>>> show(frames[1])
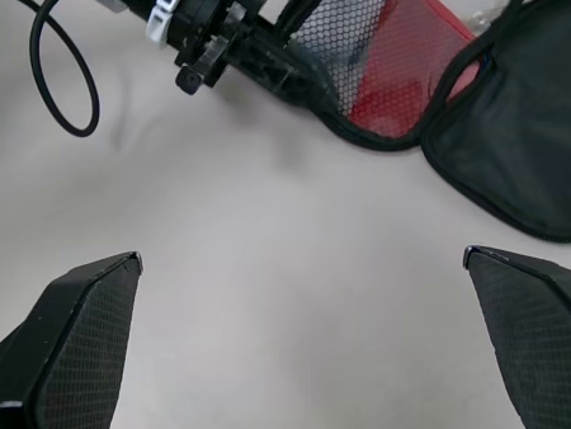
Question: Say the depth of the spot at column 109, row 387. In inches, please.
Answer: 3.2 in

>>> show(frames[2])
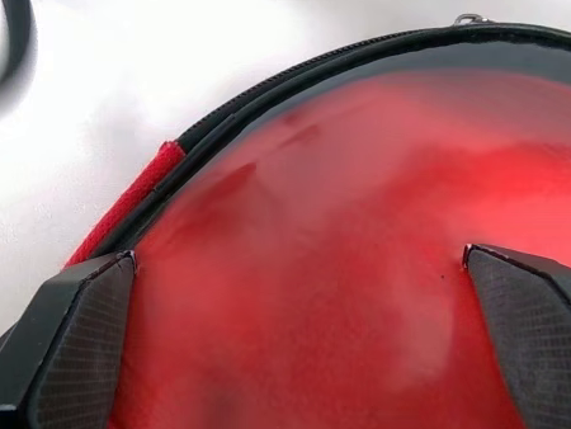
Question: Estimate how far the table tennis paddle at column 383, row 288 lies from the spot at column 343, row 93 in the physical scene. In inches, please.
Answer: 1.9 in

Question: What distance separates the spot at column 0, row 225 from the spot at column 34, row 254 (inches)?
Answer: 0.6 in

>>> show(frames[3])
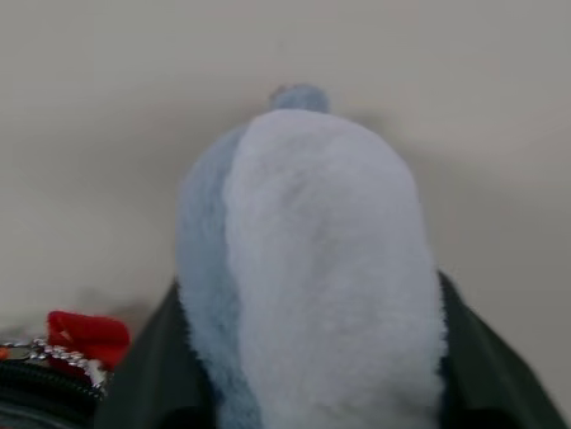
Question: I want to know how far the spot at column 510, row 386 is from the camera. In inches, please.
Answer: 2.4 in

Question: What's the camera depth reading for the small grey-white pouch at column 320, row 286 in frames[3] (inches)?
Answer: 2.5 in

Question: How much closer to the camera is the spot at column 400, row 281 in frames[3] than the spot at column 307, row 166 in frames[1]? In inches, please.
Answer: 9.8 in

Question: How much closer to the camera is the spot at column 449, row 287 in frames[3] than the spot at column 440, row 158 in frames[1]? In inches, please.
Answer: 9.0 in

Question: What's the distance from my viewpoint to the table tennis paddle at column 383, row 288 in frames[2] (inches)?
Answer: 4.1 in

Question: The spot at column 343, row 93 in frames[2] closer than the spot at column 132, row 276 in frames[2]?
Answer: No

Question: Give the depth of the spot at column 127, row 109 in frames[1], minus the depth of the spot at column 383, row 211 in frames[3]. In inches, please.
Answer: 11.1 in

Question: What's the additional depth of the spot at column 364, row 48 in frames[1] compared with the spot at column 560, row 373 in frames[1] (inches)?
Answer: 9.7 in

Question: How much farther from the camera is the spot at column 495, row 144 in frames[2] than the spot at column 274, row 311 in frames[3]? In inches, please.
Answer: 2.3 in

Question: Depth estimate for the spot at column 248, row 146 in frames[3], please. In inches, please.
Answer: 2.9 in

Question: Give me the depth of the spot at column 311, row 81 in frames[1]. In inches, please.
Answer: 11.5 in

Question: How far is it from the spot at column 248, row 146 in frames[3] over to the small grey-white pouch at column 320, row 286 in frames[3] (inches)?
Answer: 0.9 in

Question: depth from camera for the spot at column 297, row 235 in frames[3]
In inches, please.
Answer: 2.6 in

